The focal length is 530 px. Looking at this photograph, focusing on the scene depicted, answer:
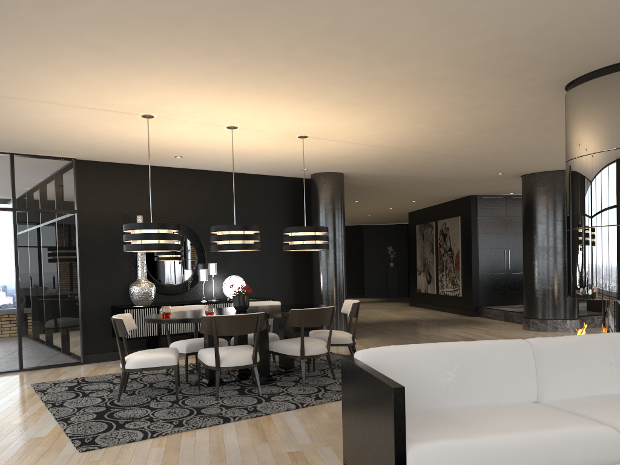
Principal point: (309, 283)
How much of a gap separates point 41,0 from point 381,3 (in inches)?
75.2

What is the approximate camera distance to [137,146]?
21.3 ft

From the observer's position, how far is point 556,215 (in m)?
9.02

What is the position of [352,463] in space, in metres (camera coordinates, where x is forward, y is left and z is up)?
(2.69, -0.21, -0.90)

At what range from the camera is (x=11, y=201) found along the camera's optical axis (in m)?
6.67

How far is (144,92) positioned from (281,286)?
4.73 m

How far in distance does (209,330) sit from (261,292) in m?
3.77

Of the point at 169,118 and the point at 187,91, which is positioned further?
the point at 169,118

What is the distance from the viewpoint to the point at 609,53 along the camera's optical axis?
3943mm

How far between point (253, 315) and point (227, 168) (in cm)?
371

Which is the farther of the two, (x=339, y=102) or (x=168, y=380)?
(x=168, y=380)

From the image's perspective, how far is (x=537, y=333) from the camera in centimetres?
902

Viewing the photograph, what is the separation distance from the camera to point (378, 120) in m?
5.59

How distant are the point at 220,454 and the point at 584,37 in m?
3.74

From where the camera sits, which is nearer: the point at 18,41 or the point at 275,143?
the point at 18,41

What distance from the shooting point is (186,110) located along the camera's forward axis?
5067 mm

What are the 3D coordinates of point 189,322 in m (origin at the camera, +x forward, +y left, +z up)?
(5.04, 1.13, -0.36)

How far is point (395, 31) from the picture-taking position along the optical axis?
11.4 feet

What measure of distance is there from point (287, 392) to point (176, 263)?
3.45 m

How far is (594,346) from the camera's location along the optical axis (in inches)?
115

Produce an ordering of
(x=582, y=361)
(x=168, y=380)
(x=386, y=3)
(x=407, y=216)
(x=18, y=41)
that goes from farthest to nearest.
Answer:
1. (x=407, y=216)
2. (x=168, y=380)
3. (x=18, y=41)
4. (x=386, y=3)
5. (x=582, y=361)

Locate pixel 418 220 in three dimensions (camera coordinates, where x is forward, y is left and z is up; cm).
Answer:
(1491, -302, 178)

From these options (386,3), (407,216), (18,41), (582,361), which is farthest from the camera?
(407,216)
